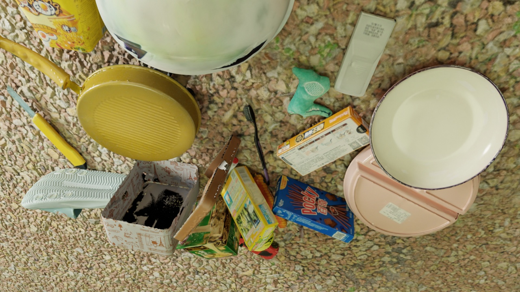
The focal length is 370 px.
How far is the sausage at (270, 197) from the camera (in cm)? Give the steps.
Opposite edges: (256, 174), (284, 227)
Physical size across the view: about 12.5 cm
Apparent size = sqrt((284 - 256)^2 + (227 - 174)^2) = 60 px
Depth = focal length * physical size / apparent size = 370 * 12.5 / 60 = 77.1 cm
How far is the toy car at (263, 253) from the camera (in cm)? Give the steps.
Opposite edges: (239, 245), (279, 247)
Physical size across the view: about 9.2 cm
Apparent size = sqrt((279 - 239)^2 + (247 - 245)^2) = 40 px
Depth = focal length * physical size / apparent size = 370 * 9.2 / 40 = 85.1 cm
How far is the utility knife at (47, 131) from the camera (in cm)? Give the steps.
Opposite edges: (7, 89), (86, 169)
Physical size across the view: about 22.6 cm
Apparent size = sqrt((86 - 7)^2 + (169 - 89)^2) = 112 px
Depth = focal length * physical size / apparent size = 370 * 22.6 / 112 = 74.7 cm
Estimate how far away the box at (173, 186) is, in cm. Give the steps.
Opposite edges: (235, 135), (149, 252)
Physical size across the view: about 26.7 cm
Apparent size = sqrt((235 - 149)^2 + (252 - 135)^2) = 145 px
Depth = focal length * physical size / apparent size = 370 * 26.7 / 145 = 68.1 cm
